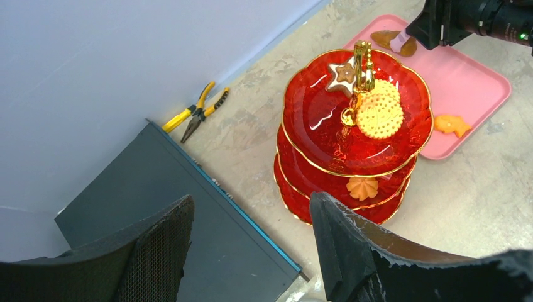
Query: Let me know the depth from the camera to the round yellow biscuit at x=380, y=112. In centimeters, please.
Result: 28.7 cm
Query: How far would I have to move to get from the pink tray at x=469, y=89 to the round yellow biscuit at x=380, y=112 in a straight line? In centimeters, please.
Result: 35.7 cm
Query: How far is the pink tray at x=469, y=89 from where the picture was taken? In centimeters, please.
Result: 51.4 cm
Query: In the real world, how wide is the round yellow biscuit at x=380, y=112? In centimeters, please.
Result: 4.8 cm
